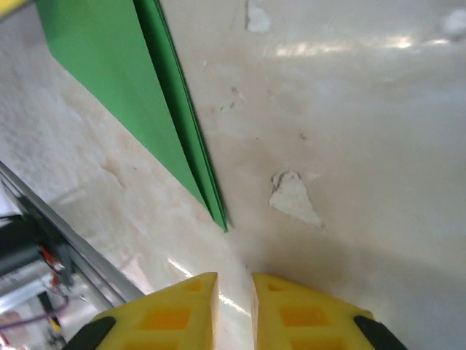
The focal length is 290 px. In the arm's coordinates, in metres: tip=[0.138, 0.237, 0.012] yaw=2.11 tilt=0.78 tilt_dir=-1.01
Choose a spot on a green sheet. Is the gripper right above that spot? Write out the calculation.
Green sheet: pixel (113, 44)
Going straight down, the gripper lands at: (248, 275)
Gap right in the picture ~ -0.068 m
Gap up in the picture ~ 0.071 m
Picture right, in the arm's axes = (cos(yaw), sin(yaw)) = (cos(2.11), sin(2.11)) = (-0.513, 0.858)
Picture up, in the arm's axes = (-sin(yaw), cos(yaw)) = (-0.858, -0.513)
Move = gap right * picture right + gap up * picture up = -0.068 * (-0.513, 0.858) + 0.071 * (-0.858, -0.513) = (-0.026, -0.095) m
Goal = tip + move = (0.138, 0.237) + (-0.026, -0.095) = (0.112, 0.142) m
Length of the move = sqrt((-0.026)**2 + (-0.095)**2) = 0.098 m
Lined up (within 0.02 m)? 0.098 >= 0.02, so no
